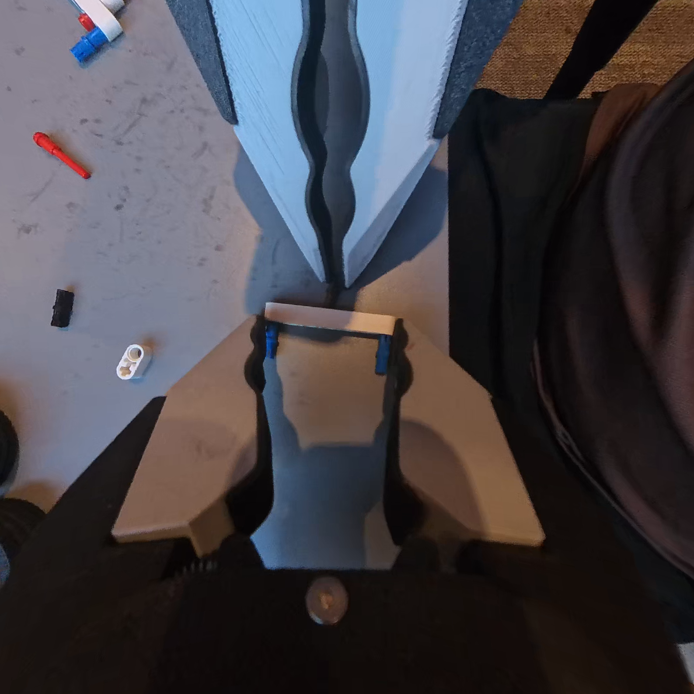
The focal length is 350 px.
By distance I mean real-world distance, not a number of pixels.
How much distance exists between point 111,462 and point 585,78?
510mm

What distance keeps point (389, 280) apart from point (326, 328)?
0.036m

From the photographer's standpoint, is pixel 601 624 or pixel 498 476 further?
pixel 498 476

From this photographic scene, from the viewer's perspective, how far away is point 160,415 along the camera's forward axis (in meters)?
0.084

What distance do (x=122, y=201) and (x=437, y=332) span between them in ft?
0.493

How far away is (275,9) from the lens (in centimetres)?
8.7

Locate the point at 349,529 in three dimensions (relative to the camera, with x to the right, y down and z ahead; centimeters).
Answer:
(0.1, 7.9, 15.1)

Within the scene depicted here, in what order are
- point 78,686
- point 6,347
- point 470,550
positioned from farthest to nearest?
point 6,347 > point 470,550 > point 78,686

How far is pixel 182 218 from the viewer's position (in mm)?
153

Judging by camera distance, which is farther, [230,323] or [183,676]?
[230,323]

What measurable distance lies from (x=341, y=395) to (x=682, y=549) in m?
0.229

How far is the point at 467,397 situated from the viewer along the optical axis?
93 millimetres

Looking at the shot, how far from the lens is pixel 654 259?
17.8cm

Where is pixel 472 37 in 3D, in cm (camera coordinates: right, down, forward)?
(2.9, -7.1, 8.4)

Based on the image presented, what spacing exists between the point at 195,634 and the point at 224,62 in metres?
0.127

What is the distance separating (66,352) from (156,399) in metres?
0.095

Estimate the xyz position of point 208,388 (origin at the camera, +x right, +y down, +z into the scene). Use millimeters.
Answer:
(-37, 11, 93)

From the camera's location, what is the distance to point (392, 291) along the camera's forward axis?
0.157 metres

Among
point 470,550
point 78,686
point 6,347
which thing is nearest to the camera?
point 78,686

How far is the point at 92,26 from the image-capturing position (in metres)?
0.152

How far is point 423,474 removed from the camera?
7.2 centimetres

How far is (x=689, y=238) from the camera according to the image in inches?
6.33
